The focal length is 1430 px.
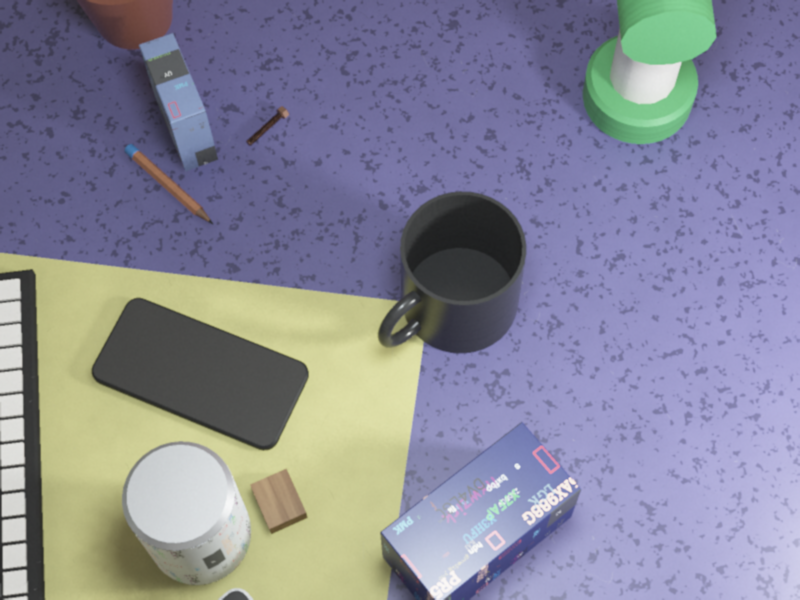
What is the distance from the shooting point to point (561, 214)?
1137mm

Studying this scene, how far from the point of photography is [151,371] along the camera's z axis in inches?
42.44

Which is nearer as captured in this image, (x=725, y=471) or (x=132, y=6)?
(x=725, y=471)

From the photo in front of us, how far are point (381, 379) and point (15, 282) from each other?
0.292 m

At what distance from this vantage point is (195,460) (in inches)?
37.14

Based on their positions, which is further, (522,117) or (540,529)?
(522,117)

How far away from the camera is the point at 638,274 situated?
111.5cm

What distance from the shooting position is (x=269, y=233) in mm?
1133

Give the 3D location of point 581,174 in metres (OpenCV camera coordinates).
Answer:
(0.146, -0.101, 1.151)

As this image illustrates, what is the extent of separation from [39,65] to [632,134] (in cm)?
49.6

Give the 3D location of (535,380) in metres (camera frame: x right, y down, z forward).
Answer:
(0.102, 0.061, 1.081)

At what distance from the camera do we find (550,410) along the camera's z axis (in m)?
1.071

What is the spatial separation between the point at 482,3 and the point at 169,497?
52.5cm

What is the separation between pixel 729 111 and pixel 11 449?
0.627 m

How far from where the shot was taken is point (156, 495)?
934 mm

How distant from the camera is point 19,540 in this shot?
1.019 meters

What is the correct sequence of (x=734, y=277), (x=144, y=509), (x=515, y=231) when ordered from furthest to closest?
(x=734, y=277)
(x=515, y=231)
(x=144, y=509)
